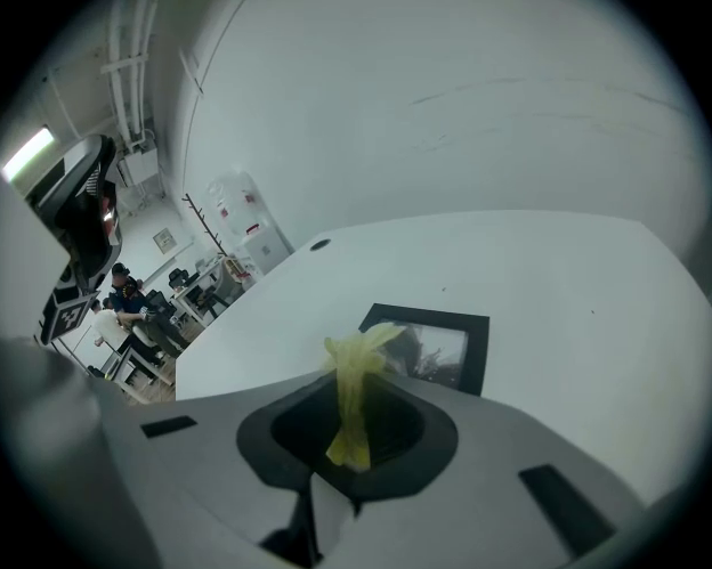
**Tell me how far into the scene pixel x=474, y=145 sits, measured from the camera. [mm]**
365 millimetres or so.

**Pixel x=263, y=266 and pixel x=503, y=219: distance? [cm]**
About 131.0 centimetres apart.

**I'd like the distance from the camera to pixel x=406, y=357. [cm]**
That's 13.3 centimetres.

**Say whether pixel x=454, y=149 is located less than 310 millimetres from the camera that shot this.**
no

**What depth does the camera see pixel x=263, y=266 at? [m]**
I'd say 1.154 metres.

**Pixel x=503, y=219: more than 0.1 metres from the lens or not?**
yes

